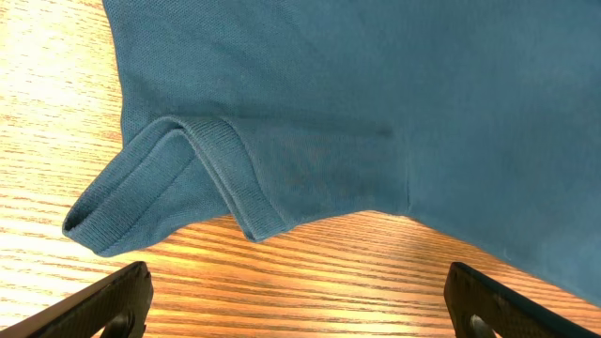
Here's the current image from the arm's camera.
Q: What distance is the spot at pixel [296, 104] from the camera at?
A: 18.7 centimetres.
Q: closest to cam between the spot at pixel [478, 15] and the spot at pixel [29, 280]?
A: The spot at pixel [29, 280].
Q: camera to the short sleeve at [324, 174] distance pls
A: 19.2 centimetres.
